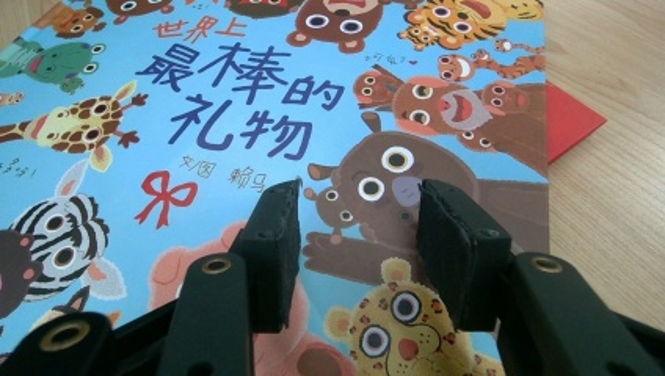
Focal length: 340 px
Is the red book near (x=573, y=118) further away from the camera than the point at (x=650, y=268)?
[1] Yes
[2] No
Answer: 1
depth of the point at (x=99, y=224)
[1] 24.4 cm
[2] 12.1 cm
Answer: 2
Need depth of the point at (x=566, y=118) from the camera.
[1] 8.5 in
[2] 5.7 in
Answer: 2
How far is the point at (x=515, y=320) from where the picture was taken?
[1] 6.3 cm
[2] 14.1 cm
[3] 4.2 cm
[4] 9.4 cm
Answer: 1
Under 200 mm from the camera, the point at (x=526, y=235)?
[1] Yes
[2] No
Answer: 1
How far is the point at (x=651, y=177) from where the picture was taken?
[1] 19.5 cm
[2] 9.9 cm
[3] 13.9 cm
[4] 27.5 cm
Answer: 3
